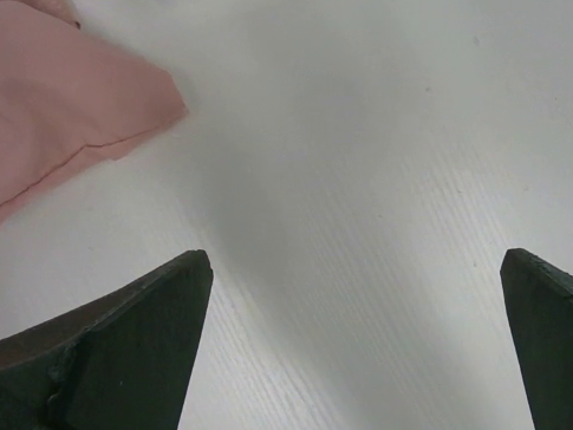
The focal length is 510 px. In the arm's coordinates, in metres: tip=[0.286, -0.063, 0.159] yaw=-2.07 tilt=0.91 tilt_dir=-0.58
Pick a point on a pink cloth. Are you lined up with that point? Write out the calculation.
Pink cloth: pixel (0, 101)
Where the gripper would land if lowered straight down: (328, 228)
Error right in the image ≈ -0.150 m
Error up in the image ≈ 0.062 m
Image right, in the arm's axes = (cos(yaw), sin(yaw)) = (cos(-2.07), sin(-2.07)) = (-0.479, -0.878)
Image up, in the arm's axes = (-sin(yaw), cos(yaw)) = (0.878, -0.479)
Move = error right × image right + error up × image up = -0.150 × (-0.479, -0.878) + 0.062 × (0.878, -0.479) = (0.126, 0.102) m
Goal = tip + move = (0.286, -0.063) + (0.126, 0.102) = (0.412, 0.039) m
Distance to move = √(0.126² + 0.102²) = 0.162 m
Lined up (within 0.02 m)? 0.162 ≥ 0.02, so no
